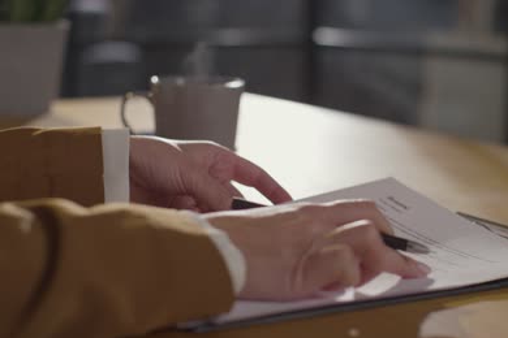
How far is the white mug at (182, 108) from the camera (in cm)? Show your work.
Endpoints: (122, 97), (239, 115)
True size: about 11.0 cm
Apparent size = sqrt((239 - 122)^2 + (115 - 97)^2) = 118 px
Focal length: about 1630 px
Depth = focal length * true size / apparent size = 1630 * 11.0 / 118 = 151.9 cm
